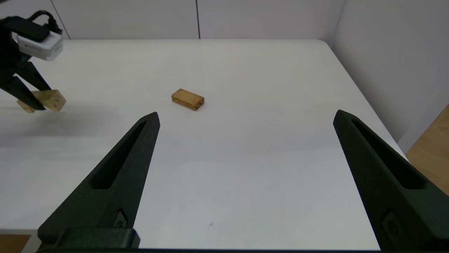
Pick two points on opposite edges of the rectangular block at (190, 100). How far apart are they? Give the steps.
Real size: about 6.4 cm
Edges: (173, 93), (202, 105)
Size in the image = sqrt((202 - 173)^2 + (105 - 93)^2) = 31 px
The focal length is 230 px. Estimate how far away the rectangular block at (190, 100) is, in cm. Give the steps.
Distance from the camera = focal length * real size / size in the image = 230 * 6.4 / 31 = 47.5 cm
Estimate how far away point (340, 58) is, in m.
0.629
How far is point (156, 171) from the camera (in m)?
0.332
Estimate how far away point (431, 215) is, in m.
0.066
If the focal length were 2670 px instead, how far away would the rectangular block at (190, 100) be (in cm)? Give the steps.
Distance from the camera = focal length * real size / size in the image = 2670 * 6.4 / 31 = 551.2 cm
